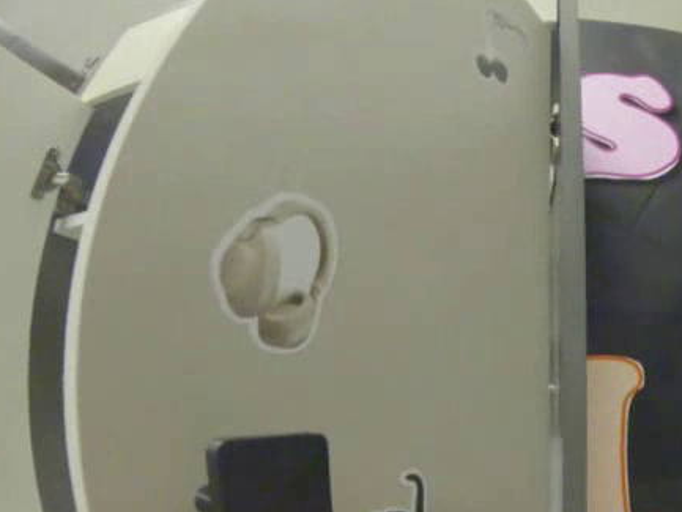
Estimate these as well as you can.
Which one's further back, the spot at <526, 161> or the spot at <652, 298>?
spot at <652, 298>
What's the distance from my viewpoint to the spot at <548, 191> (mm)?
315
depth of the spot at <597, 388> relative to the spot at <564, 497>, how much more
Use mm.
336
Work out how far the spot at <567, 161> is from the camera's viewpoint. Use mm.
316
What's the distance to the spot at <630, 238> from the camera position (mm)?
631
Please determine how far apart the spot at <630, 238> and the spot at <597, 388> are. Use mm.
252
